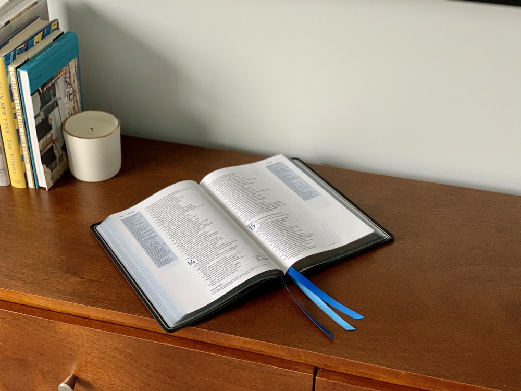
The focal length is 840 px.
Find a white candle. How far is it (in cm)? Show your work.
Position in the image: (93, 145)
Opposite edges: (88, 110), (98, 181)
Span in the image = sqrt((98 - 88)**2 + (181 - 110)**2) = 72 px
True span ~ 9.3 cm
Distance = focal length * true span / span in the image = 840 * 9.3 / 72 = 108.5 cm
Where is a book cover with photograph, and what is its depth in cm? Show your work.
Position in the image: (50, 105)
Opposite edges: (42, 186), (57, 39)
Span in the image = sqrt((57 - 42)**2 + (186 - 39)**2) = 148 px
True span ~ 18.6 cm
Distance = focal length * true span / span in the image = 840 * 18.6 / 148 = 105.6 cm
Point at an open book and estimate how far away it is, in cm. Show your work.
Position in the image: (232, 236)
Opposite edges: (115, 263), (359, 209)
Span in the image = sqrt((359 - 115)**2 + (263 - 209)**2) = 250 px
True span ~ 29.7 cm
Distance = focal length * true span / span in the image = 840 * 29.7 / 250 = 99.8 cm
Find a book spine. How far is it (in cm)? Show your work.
Position in the image: (21, 130)
Opposite edges: (10, 67), (32, 187)
Span in the image = sqrt((32 - 10)**2 + (187 - 67)**2) = 122 px
True span ~ 15.1 cm
Distance = focal length * true span / span in the image = 840 * 15.1 / 122 = 104.0 cm
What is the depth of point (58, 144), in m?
1.093
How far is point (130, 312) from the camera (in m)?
0.915
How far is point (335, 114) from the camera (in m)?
1.164
